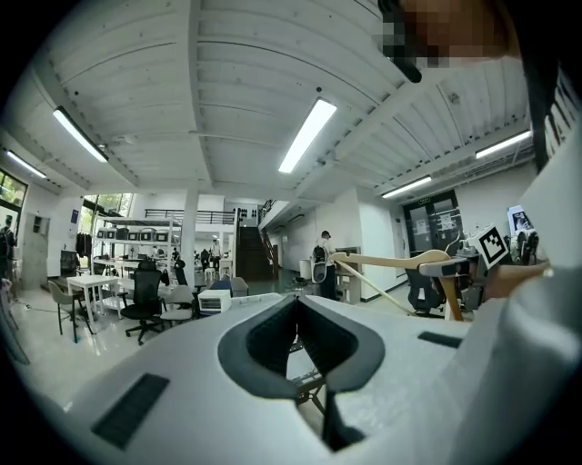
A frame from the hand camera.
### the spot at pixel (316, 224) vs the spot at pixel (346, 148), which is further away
the spot at pixel (316, 224)

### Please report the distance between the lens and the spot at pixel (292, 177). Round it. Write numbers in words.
two hundred eighty-seven centimetres

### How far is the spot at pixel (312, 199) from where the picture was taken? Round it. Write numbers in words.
three hundred sixty-four centimetres

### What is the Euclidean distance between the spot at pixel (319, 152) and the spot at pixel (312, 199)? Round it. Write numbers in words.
one hundred sixty-four centimetres

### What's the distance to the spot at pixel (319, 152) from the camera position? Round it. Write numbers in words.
two hundred seven centimetres

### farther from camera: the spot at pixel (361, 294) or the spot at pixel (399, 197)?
the spot at pixel (399, 197)

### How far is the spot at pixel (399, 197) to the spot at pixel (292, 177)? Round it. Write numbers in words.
three hundred sixty-nine centimetres

